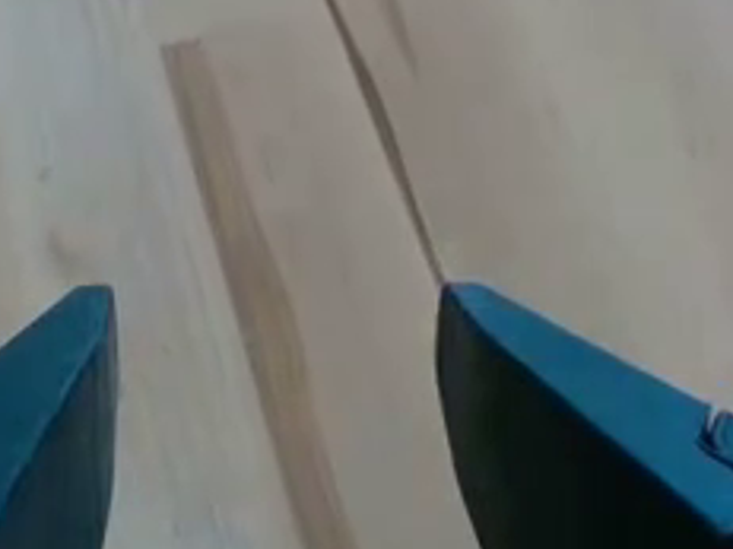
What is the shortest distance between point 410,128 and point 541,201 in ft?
0.11

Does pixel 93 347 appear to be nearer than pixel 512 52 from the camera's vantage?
Yes

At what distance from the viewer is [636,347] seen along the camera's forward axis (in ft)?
0.73

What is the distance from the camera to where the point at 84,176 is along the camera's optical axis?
23.1cm

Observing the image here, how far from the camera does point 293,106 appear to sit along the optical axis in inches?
9.46

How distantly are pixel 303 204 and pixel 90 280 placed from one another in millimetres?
50

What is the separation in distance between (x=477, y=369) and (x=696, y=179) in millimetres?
155

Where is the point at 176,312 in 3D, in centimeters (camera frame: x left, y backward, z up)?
(4.1, -22.0, -0.8)

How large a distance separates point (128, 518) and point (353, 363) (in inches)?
2.17

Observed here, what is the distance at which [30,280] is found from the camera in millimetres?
221

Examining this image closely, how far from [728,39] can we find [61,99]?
15.8 centimetres

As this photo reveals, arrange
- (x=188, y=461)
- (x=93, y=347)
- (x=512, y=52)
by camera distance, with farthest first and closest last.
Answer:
1. (x=512, y=52)
2. (x=188, y=461)
3. (x=93, y=347)

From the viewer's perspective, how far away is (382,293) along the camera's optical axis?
224 mm

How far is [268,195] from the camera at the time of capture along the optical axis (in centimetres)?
23.1

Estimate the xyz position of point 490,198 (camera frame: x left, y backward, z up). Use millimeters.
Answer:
(-26, -234, 17)

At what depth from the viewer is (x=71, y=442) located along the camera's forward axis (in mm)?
78

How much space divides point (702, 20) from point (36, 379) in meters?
0.21

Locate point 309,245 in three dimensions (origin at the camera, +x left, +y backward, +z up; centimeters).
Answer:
(1.3, -22.7, 0.6)

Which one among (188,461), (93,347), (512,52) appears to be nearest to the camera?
(93,347)

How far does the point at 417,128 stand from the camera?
239 mm

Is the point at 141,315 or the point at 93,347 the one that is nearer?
the point at 93,347

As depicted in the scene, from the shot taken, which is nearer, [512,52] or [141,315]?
[141,315]

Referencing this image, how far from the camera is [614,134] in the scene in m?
0.24
